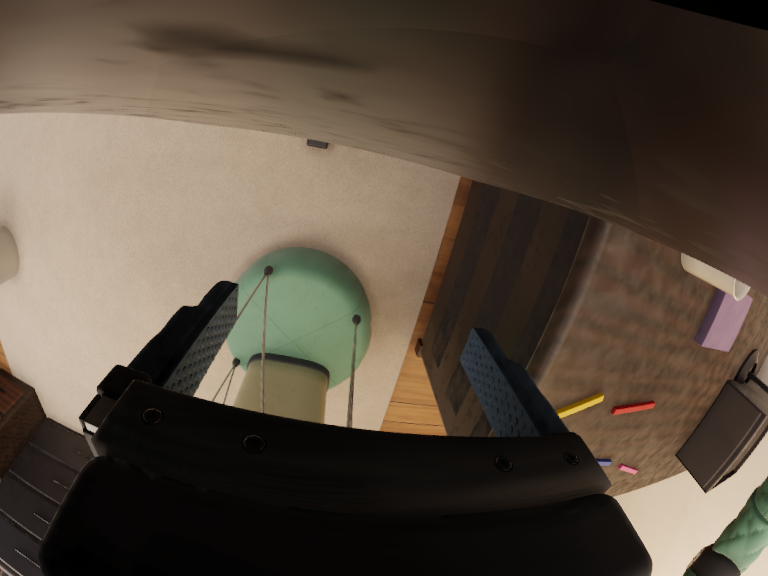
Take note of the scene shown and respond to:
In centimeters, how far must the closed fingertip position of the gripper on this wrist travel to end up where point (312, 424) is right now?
9.1

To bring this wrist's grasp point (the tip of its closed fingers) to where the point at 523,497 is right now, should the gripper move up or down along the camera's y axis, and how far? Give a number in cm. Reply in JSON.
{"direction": "down", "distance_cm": 2.4}

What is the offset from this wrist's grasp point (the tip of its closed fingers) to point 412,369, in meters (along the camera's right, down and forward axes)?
(0.136, 0.336, 1.250)

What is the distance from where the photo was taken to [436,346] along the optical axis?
3.738 ft

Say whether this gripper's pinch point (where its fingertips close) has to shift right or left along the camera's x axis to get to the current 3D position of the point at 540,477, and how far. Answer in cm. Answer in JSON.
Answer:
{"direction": "right", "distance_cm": 4.7}

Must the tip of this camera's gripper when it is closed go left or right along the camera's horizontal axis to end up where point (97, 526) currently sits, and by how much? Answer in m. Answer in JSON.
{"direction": "left", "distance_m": 0.027}

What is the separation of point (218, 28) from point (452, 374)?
3.283 feet

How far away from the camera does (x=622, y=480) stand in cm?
73.1

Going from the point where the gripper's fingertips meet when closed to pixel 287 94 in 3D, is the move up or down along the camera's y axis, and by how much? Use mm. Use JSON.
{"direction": "up", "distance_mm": 66}

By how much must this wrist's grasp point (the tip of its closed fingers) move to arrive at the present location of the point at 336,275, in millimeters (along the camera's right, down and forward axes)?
(-136, -57, 882)

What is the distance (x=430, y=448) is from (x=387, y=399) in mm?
1455

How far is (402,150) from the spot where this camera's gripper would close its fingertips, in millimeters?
144

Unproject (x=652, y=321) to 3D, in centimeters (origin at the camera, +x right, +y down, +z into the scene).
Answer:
(50.3, 6.3, 47.6)

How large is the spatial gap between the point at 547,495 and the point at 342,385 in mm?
1402

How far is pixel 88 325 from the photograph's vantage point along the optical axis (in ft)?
3.819

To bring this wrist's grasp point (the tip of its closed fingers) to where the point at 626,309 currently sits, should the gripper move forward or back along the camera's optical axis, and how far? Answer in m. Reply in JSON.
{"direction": "forward", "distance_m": 0.305}

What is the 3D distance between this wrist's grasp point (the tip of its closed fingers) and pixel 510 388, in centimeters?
7.4

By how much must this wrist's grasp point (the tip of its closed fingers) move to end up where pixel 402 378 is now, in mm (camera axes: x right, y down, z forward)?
(94, 380, 1265)

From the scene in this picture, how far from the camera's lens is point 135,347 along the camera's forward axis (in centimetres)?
123.1

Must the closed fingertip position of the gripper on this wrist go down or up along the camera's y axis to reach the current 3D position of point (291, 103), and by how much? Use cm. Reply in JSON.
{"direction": "up", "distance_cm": 7.3}
